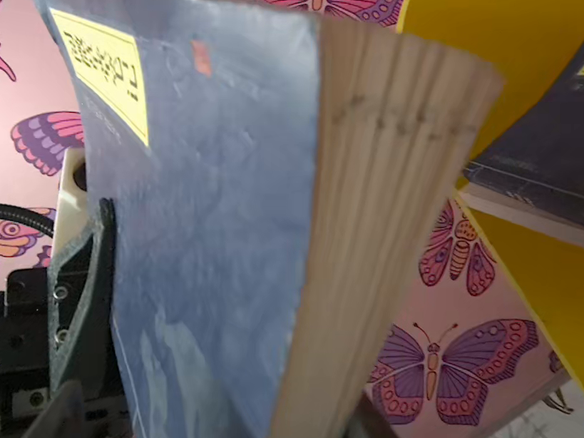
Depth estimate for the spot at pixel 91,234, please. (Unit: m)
Looks like 0.201 metres.
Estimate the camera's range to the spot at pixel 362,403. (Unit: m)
Its depth is about 0.091 metres.
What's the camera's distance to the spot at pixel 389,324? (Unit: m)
Its depth is about 0.078 metres.
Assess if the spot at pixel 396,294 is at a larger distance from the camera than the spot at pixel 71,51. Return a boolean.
False
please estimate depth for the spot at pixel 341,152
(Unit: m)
Estimated at 0.063 metres.
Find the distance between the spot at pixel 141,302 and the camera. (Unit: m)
0.151 metres from the camera.
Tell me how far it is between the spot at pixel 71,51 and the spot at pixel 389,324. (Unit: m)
It's about 0.183 metres.
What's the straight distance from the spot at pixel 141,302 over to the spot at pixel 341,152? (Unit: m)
I'd say 0.108 metres.
